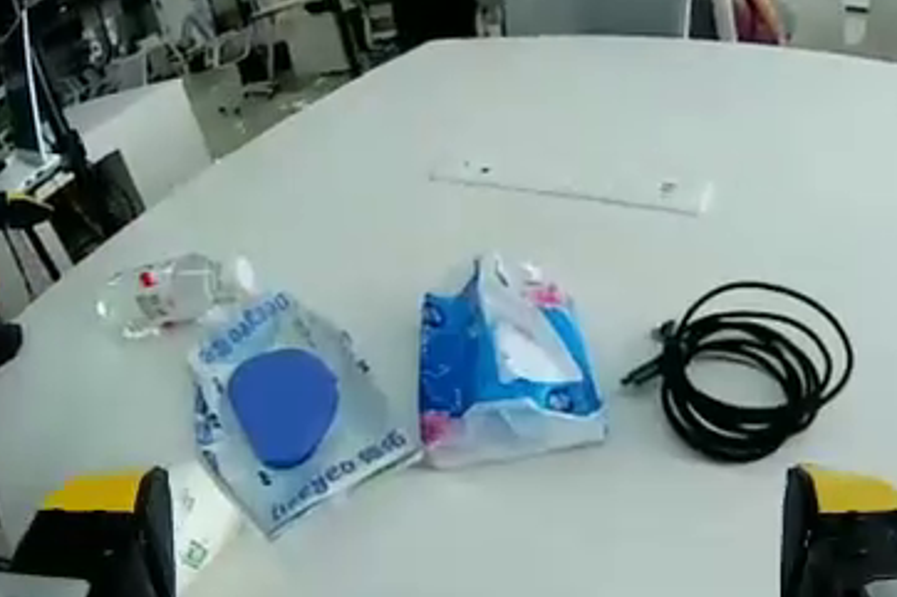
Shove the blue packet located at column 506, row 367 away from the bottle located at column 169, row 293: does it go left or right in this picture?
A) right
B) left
A) right
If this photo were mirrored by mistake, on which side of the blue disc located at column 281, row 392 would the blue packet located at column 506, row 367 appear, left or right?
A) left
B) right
A) left
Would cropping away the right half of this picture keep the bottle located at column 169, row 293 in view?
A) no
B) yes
B) yes
